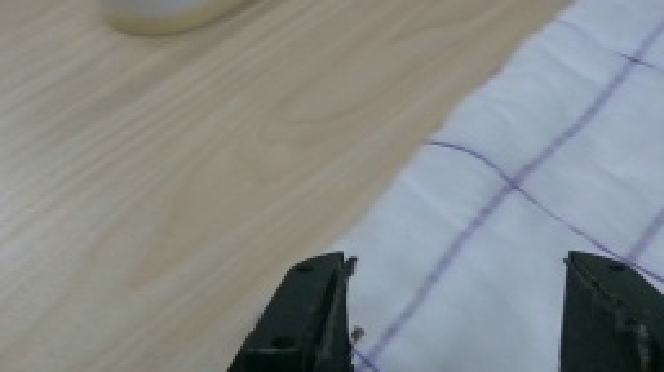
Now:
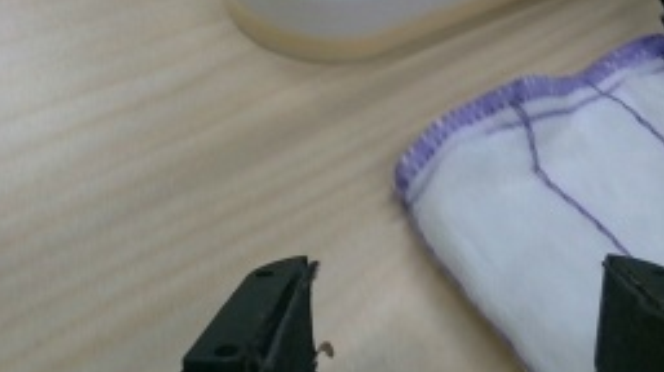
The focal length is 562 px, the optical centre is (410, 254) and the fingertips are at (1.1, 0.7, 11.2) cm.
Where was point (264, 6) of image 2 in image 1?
[122, 4]
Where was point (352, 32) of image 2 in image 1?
[184, 6]
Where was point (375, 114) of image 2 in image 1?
[213, 55]
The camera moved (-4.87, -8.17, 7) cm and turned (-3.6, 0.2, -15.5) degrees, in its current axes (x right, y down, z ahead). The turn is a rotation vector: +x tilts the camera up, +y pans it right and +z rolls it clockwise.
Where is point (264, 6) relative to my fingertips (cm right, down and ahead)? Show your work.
Match in image 1: (122, 4)
Lens distortion: small
With the camera's turn undone = (122, 4) rotated by (3.6, -0.2, 15.5) degrees = (194, -111)
Parallax in y = -111 - 6 = -117 px
Pixels from centre = -111 - 254 = -365 px
Depth = (focal length * move down - pixels from centre * move ahead) / parallax = (562 * (-8.17) - (-365) * 7) / (-117) = (-4591.54 - (-2555)) / (-117) = -2036.54 / (-117) = 17.4 cm
Right of the camera = (x - centre x) * depth / focal length = (264 - 410) * 17.4 / 562 = -4.5 cm
Down from the camera = (y - centre y) * depth / focal length = (6 - 254) * 17.4 / 562 = -7.7 cm
Offset = (right, down, depth) - fingertips = (-4.5, -7.7, 17.4) - (1.1, 0.7, 11.2) = (-5.6, -8.4, 6.2) cm
If I closed now, would that point be between the fingertips? no
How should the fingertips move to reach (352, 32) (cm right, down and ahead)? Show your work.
Match in image 1: (184, 6)
Lens distortion: small
With the camera's turn undone = (184, 6) rotated by (3.6, -0.2, 15.5) degrees = (256, -92)
Parallax in y = -92 - 32 = -124 px
Pixels from centre = -92 - 254 = -346 px
Depth = (focal length * move down - pixels from centre * move ahead) / parallax = (562 * (-8.17) - (-346) * 7) / (-124) = (-4591.54 - (-2422)) / (-124) = -2169.54 / (-124) = 17.5 cm
Right of the camera = (x - centre x) * depth / focal length = (352 - 410) * 17.5 / 562 = -1.8 cm
Down from the camera = (y - centre y) * depth / focal length = (32 - 254) * 17.5 / 562 = -6.9 cm
Offset = (right, down, depth) - fingertips = (-1.8, -6.9, 17.5) - (1.1, 0.7, 11.2) = (-2.9, -7.6, 6.3) cm
If I closed now, would that point be between the fingertips? no
